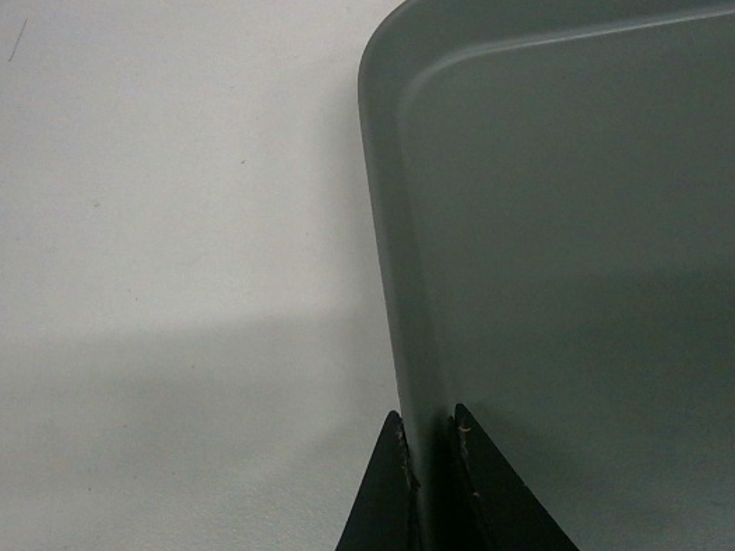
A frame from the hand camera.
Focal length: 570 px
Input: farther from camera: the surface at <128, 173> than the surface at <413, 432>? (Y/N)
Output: Y
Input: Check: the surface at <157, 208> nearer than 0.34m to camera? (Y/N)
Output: Y
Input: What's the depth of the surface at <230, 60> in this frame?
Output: 0.175m
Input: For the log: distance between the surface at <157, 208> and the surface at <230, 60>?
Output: 0.056m
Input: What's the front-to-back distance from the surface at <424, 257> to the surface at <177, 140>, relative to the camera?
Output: 0.038m
